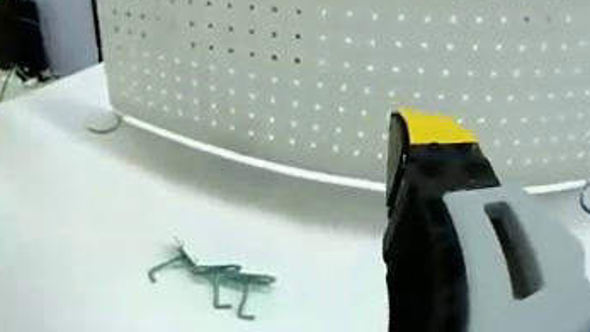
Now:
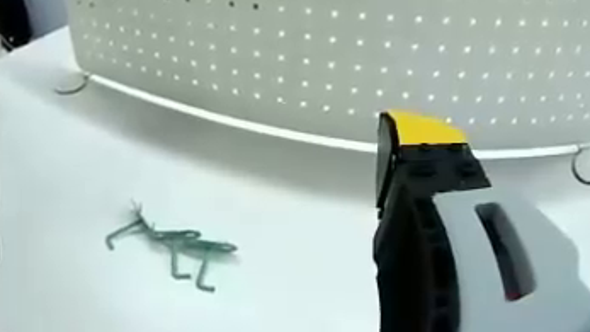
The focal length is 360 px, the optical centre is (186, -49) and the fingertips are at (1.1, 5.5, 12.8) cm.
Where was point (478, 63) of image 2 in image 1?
[495, 110]
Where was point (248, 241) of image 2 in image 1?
[287, 274]
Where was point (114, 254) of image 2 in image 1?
[156, 286]
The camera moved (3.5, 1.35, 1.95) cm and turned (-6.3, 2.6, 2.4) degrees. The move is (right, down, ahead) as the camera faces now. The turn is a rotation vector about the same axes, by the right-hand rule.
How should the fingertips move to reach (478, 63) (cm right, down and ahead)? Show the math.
Match in image 1: (495, 110)
Lens distortion: too large to triangulate
Depth ≈ 22.5 cm
Right of the camera ≈ 25.4 cm
Down from the camera ≈ 9.8 cm
Offset = (right, down, depth) − fingertips = (25.4, 9.8, 22.5) − (1.1, 5.5, 12.8) = (24.3, 4.3, 9.7) cm
Is that point where the fingertips would close? no
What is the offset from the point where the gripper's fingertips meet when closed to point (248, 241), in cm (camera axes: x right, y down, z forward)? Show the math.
Match in image 1: (287, 274)
Lens distortion: too large to triangulate
Depth ≈ 21.7 cm
Right of the camera ≈ 5.0 cm
Down from the camera ≈ 23.4 cm
Offset = (right, down, depth) − fingertips = (5.0, 23.4, 21.7) − (1.1, 5.5, 12.8) = (3.9, 17.9, 8.9) cm
Is that point where the fingertips would close? no
